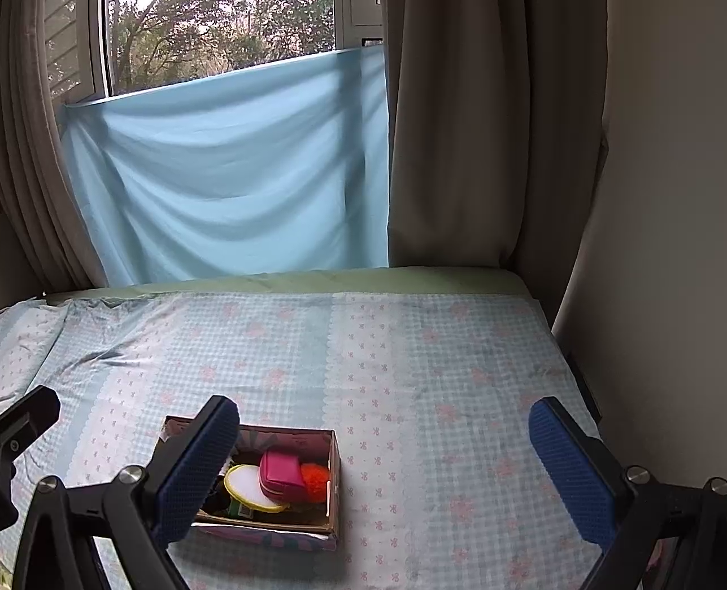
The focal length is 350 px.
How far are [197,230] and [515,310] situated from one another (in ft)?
3.587

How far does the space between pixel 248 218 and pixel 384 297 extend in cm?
58.9

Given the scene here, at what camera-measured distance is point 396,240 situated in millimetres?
1009

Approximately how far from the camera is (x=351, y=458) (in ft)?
1.867

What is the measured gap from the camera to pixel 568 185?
0.774m

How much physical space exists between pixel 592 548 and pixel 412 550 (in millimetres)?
311

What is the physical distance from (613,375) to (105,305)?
1545 millimetres

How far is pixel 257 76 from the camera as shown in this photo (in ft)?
2.818

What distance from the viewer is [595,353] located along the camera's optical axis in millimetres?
788

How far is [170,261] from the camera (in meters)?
1.246

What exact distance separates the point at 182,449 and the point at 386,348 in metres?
0.697

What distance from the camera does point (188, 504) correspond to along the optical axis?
0.074 meters

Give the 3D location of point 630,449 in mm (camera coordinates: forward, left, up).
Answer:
(583, -634, -368)

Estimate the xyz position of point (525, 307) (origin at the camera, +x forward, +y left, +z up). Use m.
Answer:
(0.824, -0.414, -0.031)

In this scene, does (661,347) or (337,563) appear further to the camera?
(661,347)

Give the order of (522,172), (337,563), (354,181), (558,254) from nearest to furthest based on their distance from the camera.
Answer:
(337,563), (522,172), (558,254), (354,181)

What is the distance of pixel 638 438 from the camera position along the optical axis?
1.838 ft

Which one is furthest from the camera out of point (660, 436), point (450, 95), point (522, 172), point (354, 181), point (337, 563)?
point (354, 181)

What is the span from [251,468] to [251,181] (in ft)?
2.905

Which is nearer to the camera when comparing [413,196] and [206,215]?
[413,196]

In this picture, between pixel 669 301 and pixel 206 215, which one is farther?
pixel 206 215

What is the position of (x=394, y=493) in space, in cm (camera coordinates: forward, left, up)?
(51.0, -4.9, -33.1)

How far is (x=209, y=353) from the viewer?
781 mm
